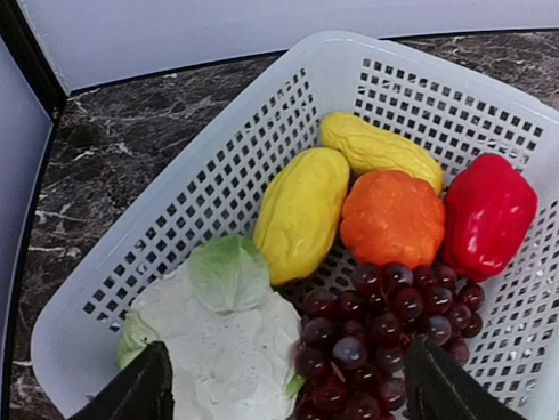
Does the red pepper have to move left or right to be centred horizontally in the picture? left
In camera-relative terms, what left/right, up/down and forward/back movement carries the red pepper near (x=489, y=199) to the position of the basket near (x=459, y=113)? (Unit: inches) left by 0.1, up by 2.5, forward by 1.8
